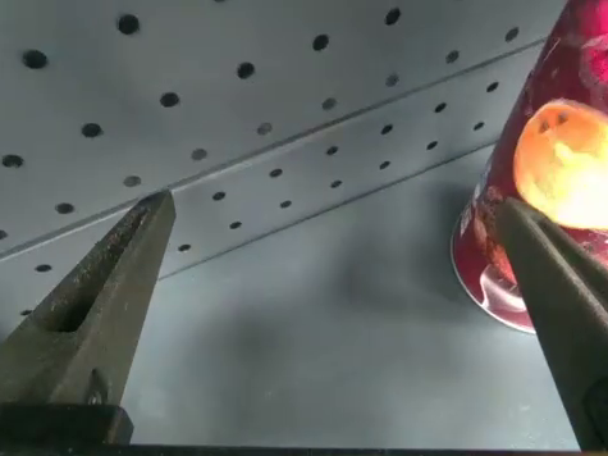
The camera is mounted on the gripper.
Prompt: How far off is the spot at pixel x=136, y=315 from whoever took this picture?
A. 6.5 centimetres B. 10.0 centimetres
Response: B

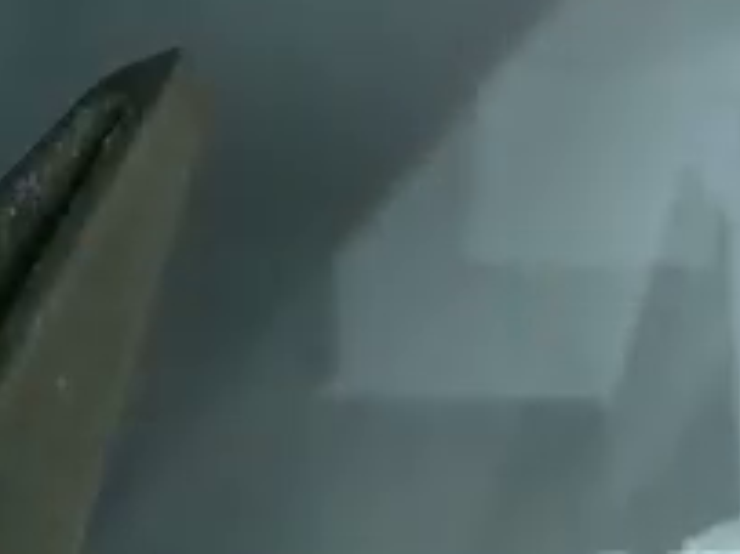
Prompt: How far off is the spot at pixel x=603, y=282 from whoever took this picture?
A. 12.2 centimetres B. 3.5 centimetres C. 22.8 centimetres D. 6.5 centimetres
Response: C

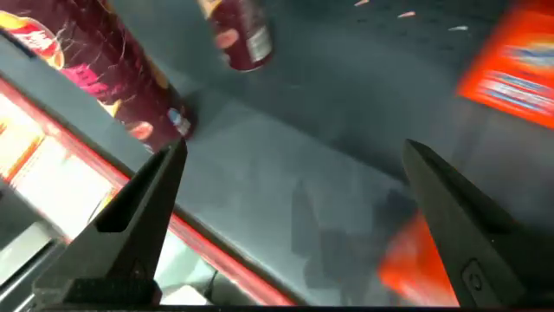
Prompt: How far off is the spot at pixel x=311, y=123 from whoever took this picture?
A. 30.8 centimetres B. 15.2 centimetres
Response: A

